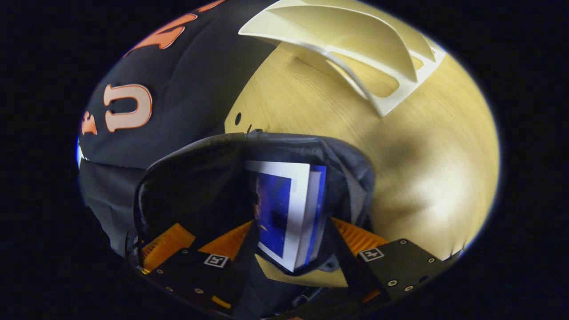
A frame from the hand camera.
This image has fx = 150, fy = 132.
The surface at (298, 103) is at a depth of 239 millimeters.
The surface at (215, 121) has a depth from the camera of 594 millimeters.
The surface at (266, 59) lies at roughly 382 millimeters from the camera.
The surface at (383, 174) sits 131 millimeters from the camera.
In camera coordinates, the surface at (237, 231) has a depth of 113 millimeters.
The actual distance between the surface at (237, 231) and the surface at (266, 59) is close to 570 millimeters.
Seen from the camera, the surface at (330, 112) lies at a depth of 185 millimeters.
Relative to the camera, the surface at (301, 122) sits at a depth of 232 millimeters.
